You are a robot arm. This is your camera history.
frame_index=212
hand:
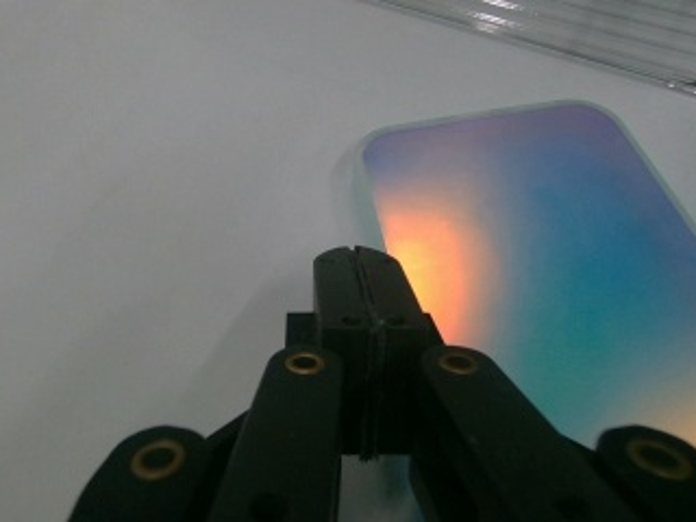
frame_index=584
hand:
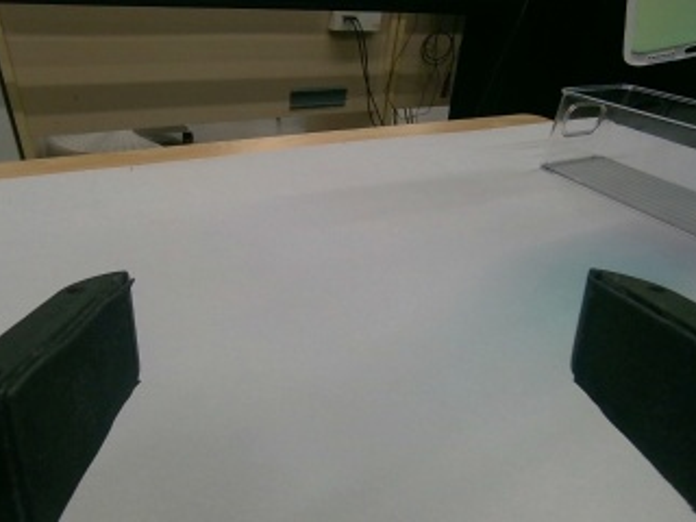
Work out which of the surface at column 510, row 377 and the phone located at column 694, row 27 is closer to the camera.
The surface at column 510, row 377, it seems.
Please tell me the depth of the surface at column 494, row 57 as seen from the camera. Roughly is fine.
The depth is 144 cm.
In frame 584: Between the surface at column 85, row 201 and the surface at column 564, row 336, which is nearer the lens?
It looks like the surface at column 564, row 336 is nearer.
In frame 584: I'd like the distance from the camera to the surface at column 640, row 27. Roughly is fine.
Somewhere near 27 cm.
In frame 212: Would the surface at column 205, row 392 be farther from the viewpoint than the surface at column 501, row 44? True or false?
False
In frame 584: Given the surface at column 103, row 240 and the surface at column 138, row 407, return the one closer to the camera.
Pretty sure it's the surface at column 138, row 407.
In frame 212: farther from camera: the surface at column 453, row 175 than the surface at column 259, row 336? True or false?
True
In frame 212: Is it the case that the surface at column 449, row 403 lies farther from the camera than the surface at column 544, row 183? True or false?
False
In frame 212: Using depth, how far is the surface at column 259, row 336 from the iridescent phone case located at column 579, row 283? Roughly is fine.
About 8 cm.
